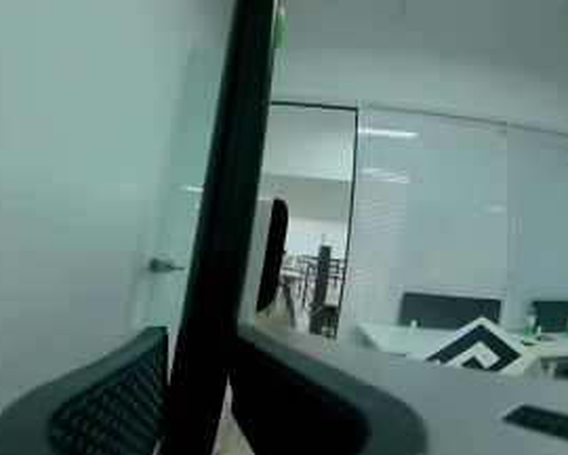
**Please determine how far apart the spot at pixel (343, 55) and the spot at pixel (440, 85) are.
A) 1.86 m
B) 0.74 m
C) 2.94 m
D) 1.18 m**
B

**what is distance of the spot at pixel (308, 5) to the camera
A) 1.14 m
B) 2.25 m**
B

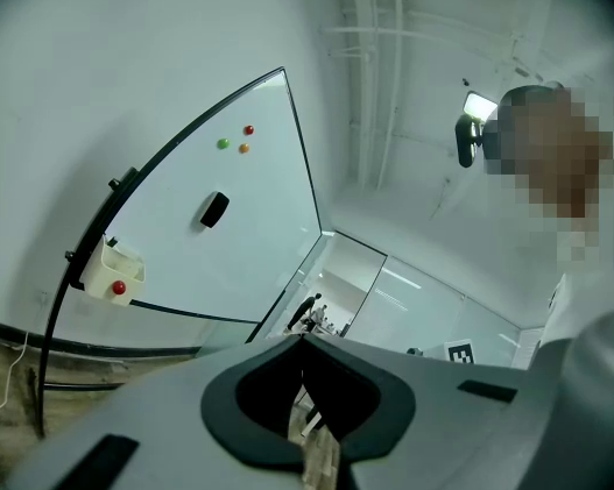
**Please determine how far apart the spot at pixel (315, 118) and the spot at pixel (368, 274) are.
A) 1.11 m
B) 0.64 m
C) 1.91 m**
C

**what is distance of the spot at pixel (327, 288) to the camera
A) 2.46 m
B) 4.46 m**
A

